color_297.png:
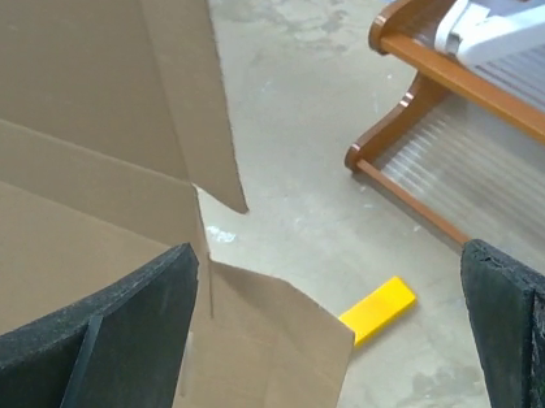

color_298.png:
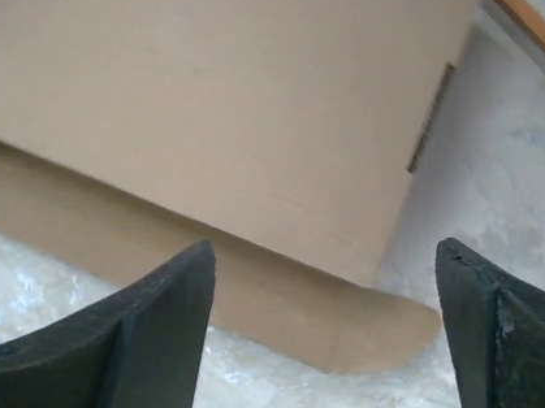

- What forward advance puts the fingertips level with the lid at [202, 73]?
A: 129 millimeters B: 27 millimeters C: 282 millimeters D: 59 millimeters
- A: 129 millimeters
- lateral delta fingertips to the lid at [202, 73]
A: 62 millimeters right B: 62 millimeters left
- B: 62 millimeters left
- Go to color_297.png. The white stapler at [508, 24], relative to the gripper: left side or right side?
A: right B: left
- A: right
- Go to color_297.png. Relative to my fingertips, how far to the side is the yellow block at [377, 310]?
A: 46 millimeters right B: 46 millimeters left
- A: 46 millimeters right
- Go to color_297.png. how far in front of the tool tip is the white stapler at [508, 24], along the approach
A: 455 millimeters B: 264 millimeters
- B: 264 millimeters
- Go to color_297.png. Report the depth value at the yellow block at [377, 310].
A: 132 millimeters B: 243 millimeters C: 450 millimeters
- C: 450 millimeters
